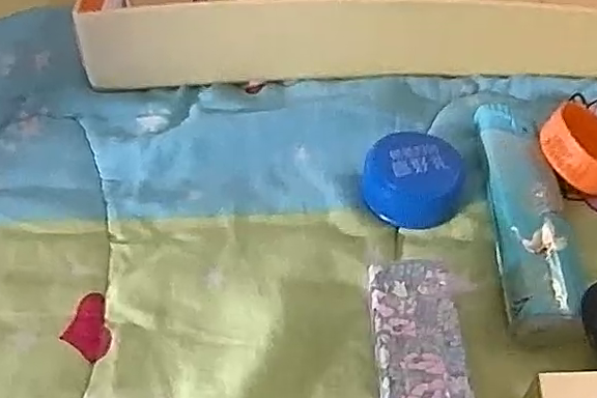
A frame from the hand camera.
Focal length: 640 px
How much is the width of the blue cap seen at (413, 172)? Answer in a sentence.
The blue cap seen at (413, 172) is approximately 29 millimetres in width.
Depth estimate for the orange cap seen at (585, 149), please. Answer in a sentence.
From the look of it, the orange cap seen at (585, 149) is 188 millimetres from the camera.
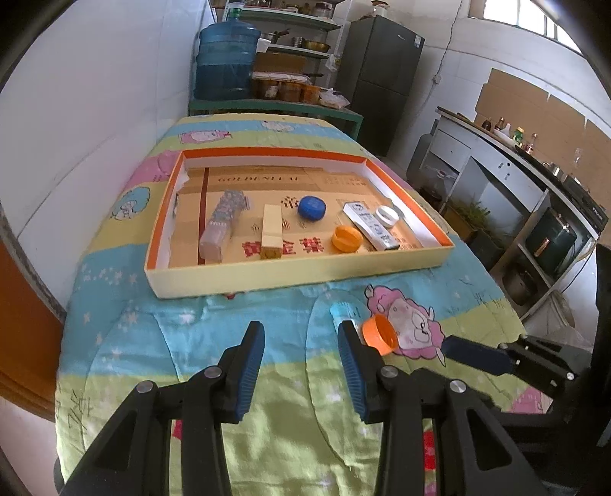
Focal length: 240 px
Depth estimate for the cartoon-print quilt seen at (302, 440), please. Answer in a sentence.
From the look of it, the cartoon-print quilt seen at (302, 440) is 110 millimetres from the camera.
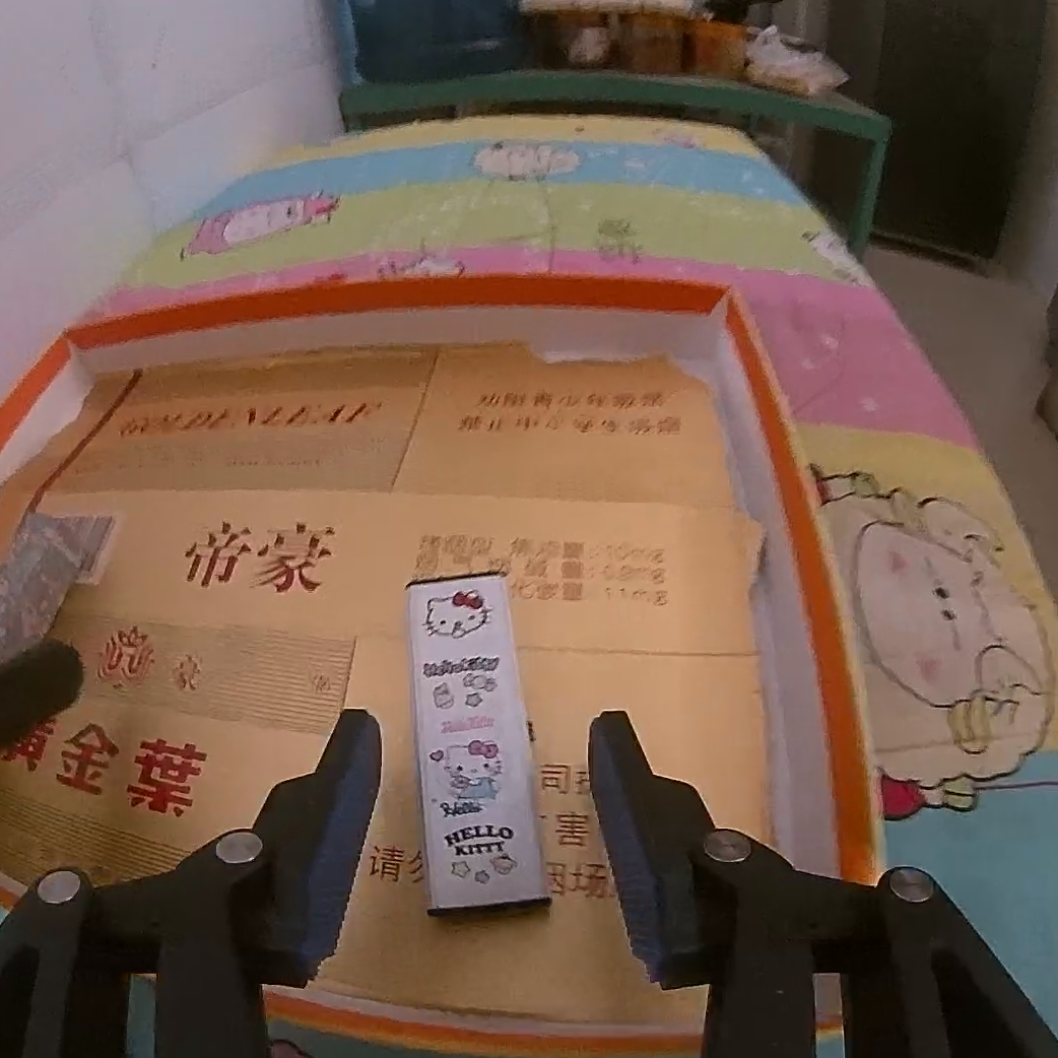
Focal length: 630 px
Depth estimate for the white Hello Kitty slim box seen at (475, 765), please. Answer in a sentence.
From the look of it, the white Hello Kitty slim box seen at (475, 765) is 124 millimetres from the camera.
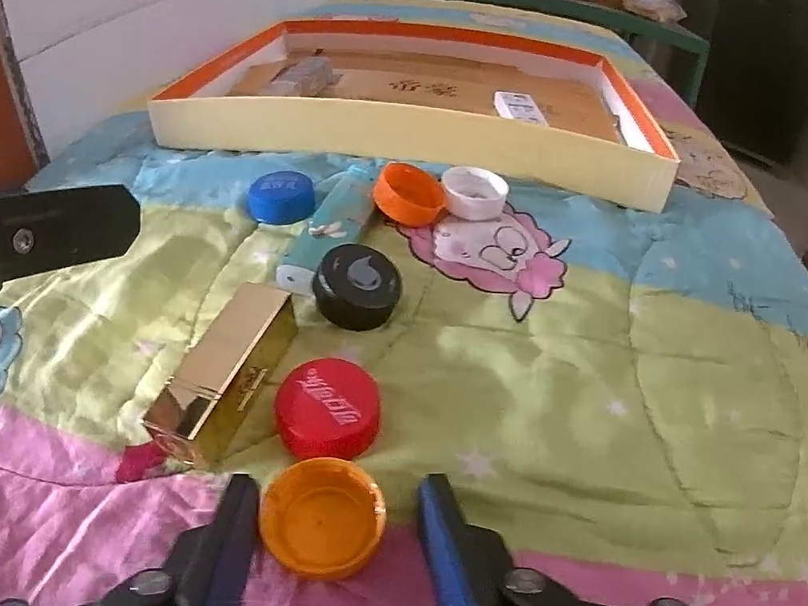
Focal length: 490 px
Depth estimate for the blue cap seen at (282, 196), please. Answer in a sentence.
From the look of it, the blue cap seen at (282, 196) is 204 millimetres from the camera.
